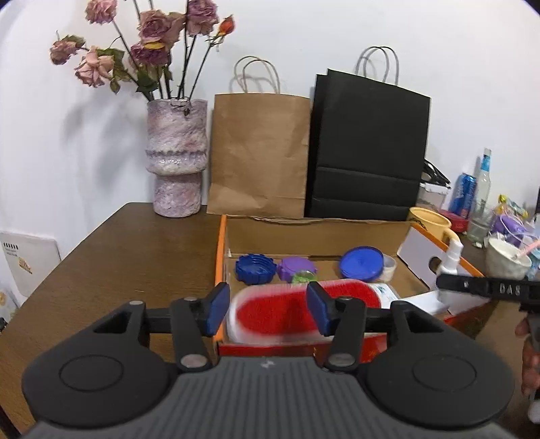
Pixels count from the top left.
How far away does the point at (475, 289) sit from the point where this was shot? Roughly is fine. Don't use digits.
Answer:
Fifteen centimetres
How far are the point at (184, 275) and the point at (170, 282) from each other? Roughly is fine. Don't use digits.
Answer:
Two centimetres
I'm trying to figure out if the point at (184, 275) or the point at (191, 336) is closer to the camera. Which?
Answer:
The point at (191, 336)
How far apart are the point at (187, 333) and the point at (475, 289) in real space, point to point? Roughly is fine. Don't use digits.
Answer:
Twenty-two centimetres
